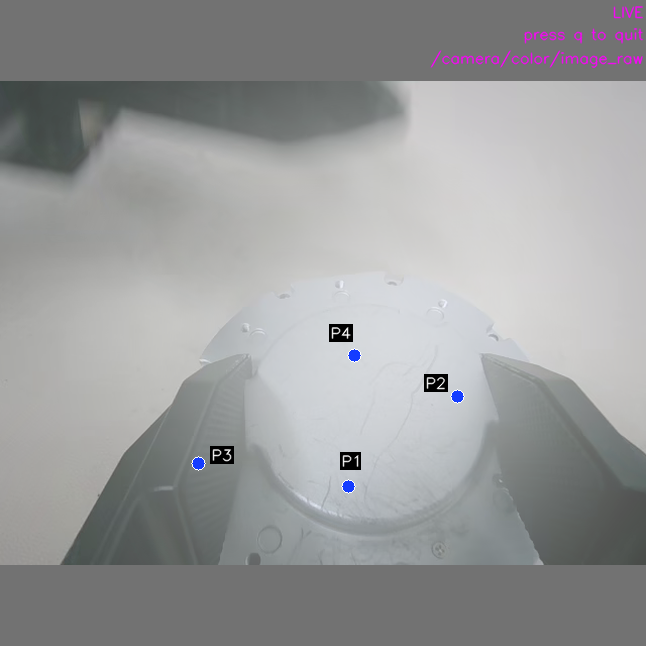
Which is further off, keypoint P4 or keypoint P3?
keypoint P4
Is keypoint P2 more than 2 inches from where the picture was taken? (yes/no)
yes
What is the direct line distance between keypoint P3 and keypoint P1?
1.2 inches
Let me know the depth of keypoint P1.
3.1 inches
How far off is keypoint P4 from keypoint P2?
1.0 inches
